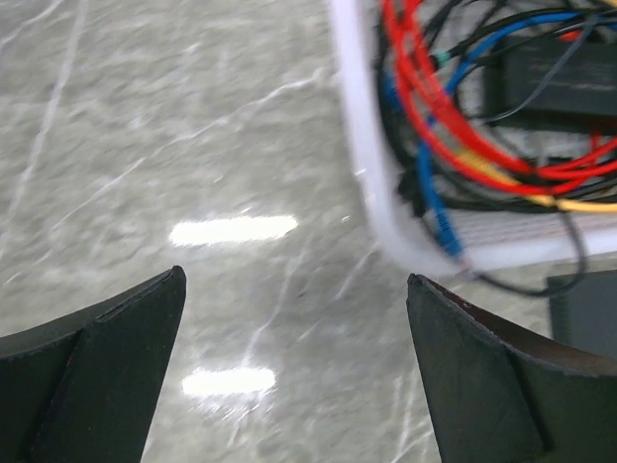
The photo places the spot at pixel (x=101, y=107) at a depth of 0.320 m.
The photo places the spot at pixel (x=14, y=150) at a depth of 0.316 m.
The photo places the spot at pixel (x=242, y=378) at a depth of 0.319 m.
The photo places the spot at pixel (x=141, y=374) at a depth of 0.112 m.
